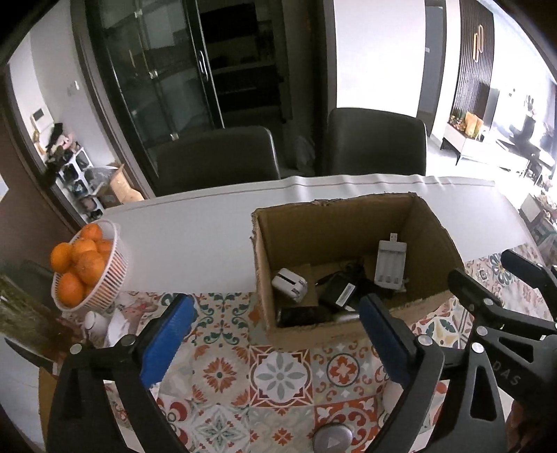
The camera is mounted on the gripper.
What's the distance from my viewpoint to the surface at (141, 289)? 371 millimeters
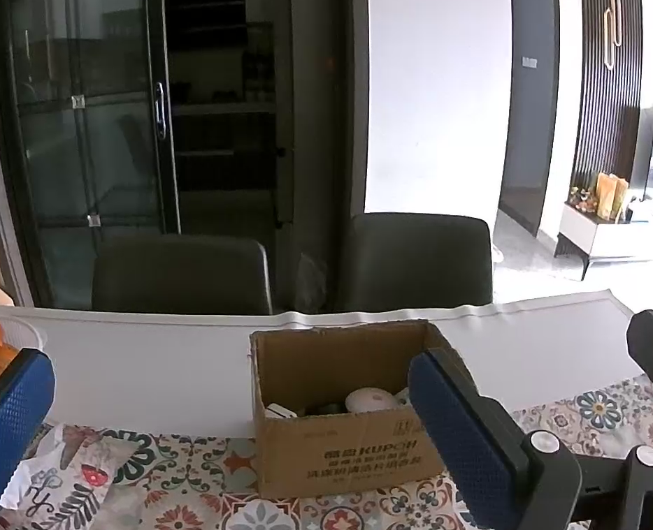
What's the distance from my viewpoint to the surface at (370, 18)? 1307 millimeters
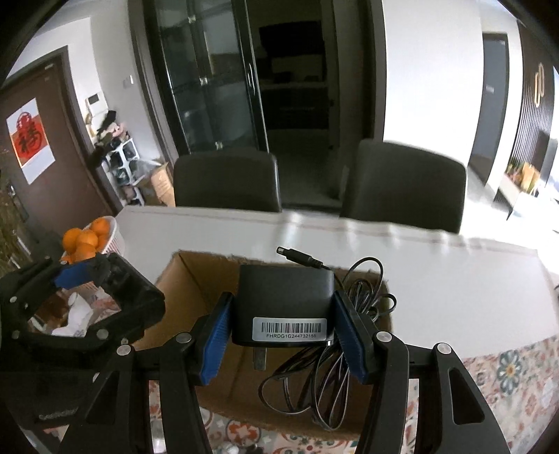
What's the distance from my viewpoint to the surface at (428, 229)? 536 millimeters
